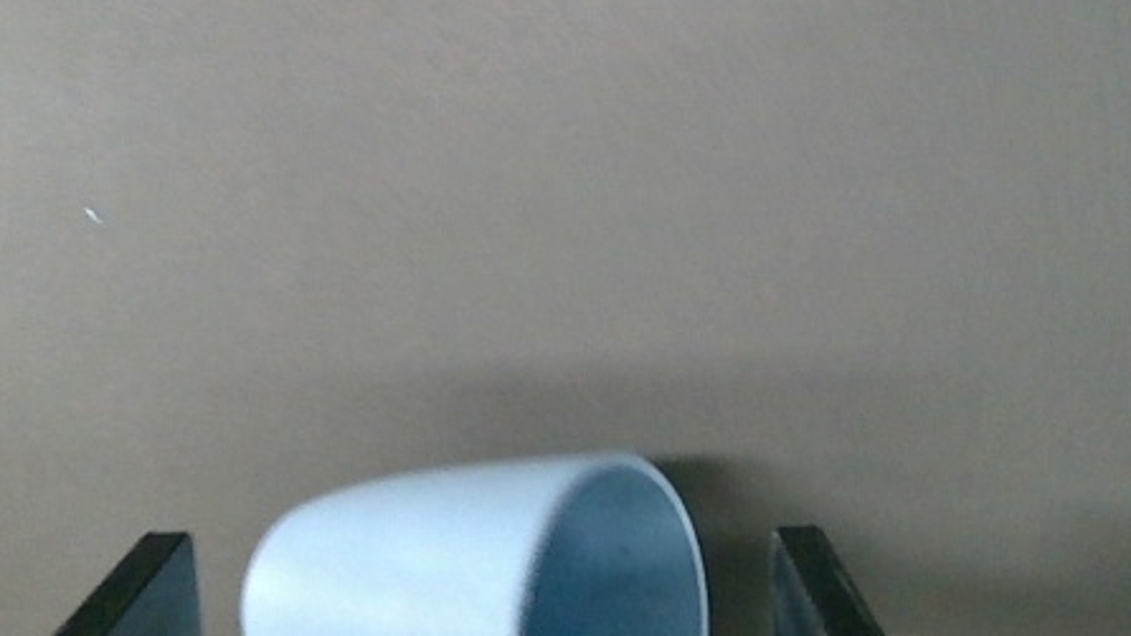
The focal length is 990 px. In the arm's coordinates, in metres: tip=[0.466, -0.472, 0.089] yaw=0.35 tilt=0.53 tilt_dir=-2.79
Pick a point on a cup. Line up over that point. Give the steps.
Cup: at (488, 622)
Going straight down, the gripper lands at: (706, 435)
Offset right in the image ≈ -0.016 m
Offset up in the image ≈ -0.019 m
Image right, in the arm's axes = (cos(yaw), sin(yaw)) = (cos(0.35), sin(0.35)) = (0.939, 0.343)
Image up, in the arm's axes = (-sin(yaw), cos(yaw)) = (-0.343, 0.939)
Move = offset right · image right + offset up · image up = -0.016 · (0.939, 0.343) + (-0.019) · (-0.343, 0.939) = (-0.009, -0.023) m
Target = tip + move = (0.466, -0.472) + (-0.009, -0.023) = (0.457, -0.495) m
Distance to move = √((-0.009)² + (-0.023)²) = 0.025 m
Already lined up (within 0.02 m)? 0.025 ≥ 0.02, so no
